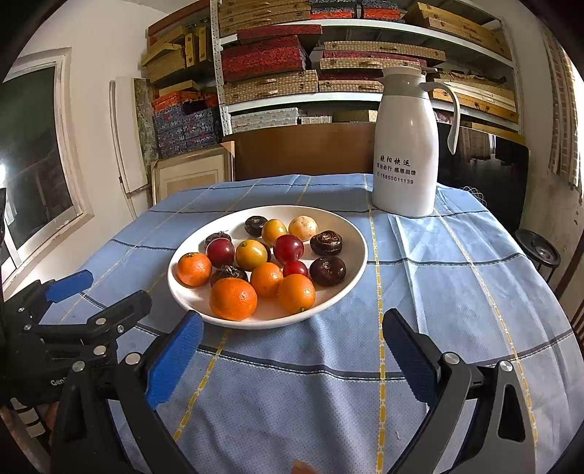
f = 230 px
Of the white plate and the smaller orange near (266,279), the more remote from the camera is the white plate.
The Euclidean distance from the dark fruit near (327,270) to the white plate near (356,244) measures 6.5 cm.
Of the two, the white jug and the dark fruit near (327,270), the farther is the white jug.
